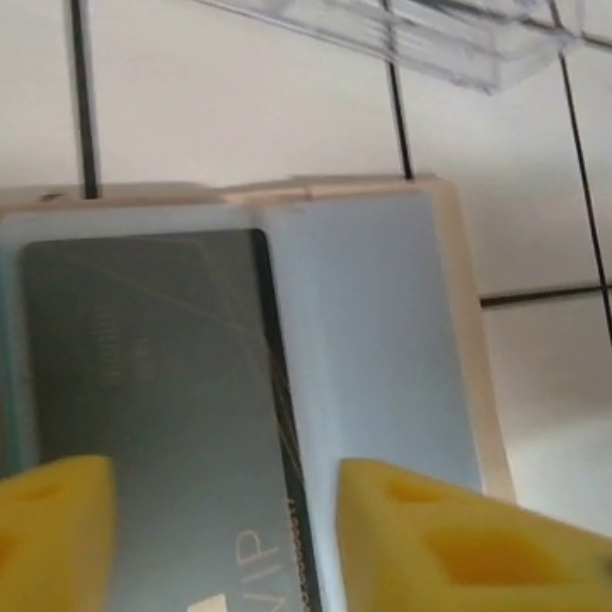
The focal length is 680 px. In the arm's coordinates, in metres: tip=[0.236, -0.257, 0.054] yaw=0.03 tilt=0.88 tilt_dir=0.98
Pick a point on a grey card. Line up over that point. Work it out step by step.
Grey card: at (157, 409)
Spot straight below the gripper: (111, 466)
Offset right in the image ≈ 0.009 m
Offset up in the image ≈ 0.010 m
Image right, in the arm's axes = (cos(yaw), sin(yaw)) = (cos(0.03), sin(0.03)) = (1.000, 0.030)
Image up, in the arm's axes = (-sin(yaw), cos(yaw)) = (-0.030, 1.000)
Move = offset right × image right + offset up × image up = 0.009 × (1.000, 0.030) + 0.010 × (-0.030, 1.000) = (0.009, 0.010) m
Target = tip + move = (0.236, -0.257) + (0.009, 0.010) = (0.245, -0.247) m
Length of the move = √(0.009² + 0.010²) = 0.013 m
Lined up to begin with (within 0.02 m)? 0.013 < 0.02, so yes
